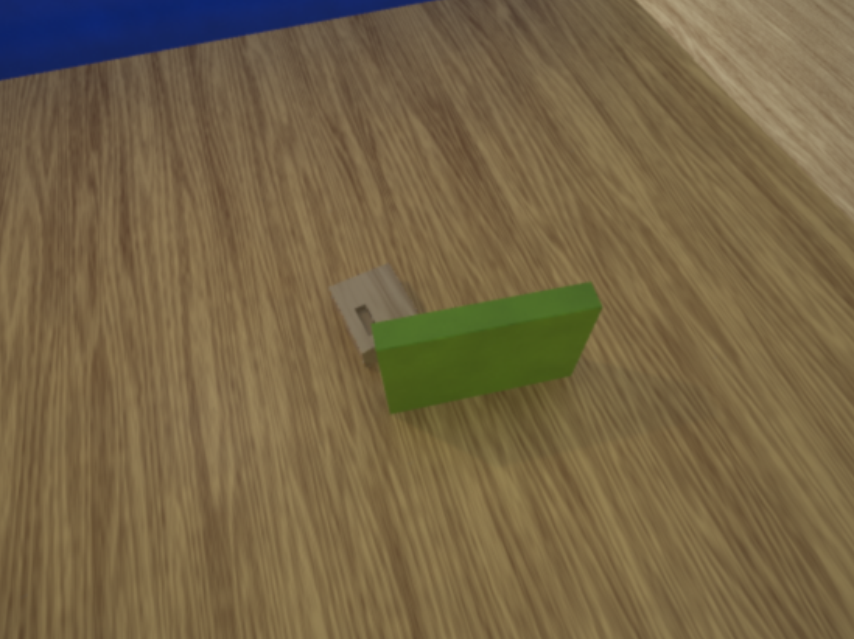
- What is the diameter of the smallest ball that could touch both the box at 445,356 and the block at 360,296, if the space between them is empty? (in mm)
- 25 mm
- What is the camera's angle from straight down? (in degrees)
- 32 degrees
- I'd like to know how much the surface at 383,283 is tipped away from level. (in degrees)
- 0 degrees
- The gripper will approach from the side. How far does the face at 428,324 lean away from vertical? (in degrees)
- 90 degrees
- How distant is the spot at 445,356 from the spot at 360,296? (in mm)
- 118 mm
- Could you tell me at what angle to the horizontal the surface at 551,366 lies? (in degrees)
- 90 degrees
